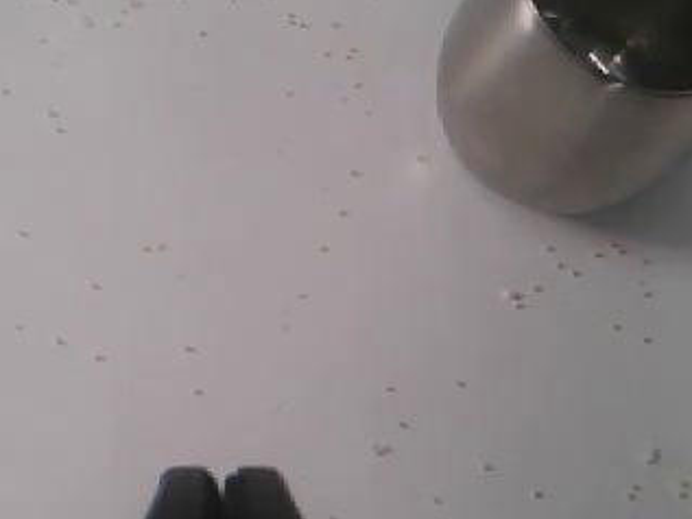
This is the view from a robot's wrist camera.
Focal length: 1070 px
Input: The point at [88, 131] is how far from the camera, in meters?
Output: about 0.299 meters
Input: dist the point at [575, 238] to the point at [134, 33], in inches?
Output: about 5.6 inches
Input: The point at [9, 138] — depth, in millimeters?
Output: about 293 millimeters
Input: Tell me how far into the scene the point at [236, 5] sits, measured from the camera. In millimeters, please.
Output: about 326 millimeters
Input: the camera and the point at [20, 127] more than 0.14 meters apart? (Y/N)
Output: Y
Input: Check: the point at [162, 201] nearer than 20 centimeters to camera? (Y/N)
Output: N
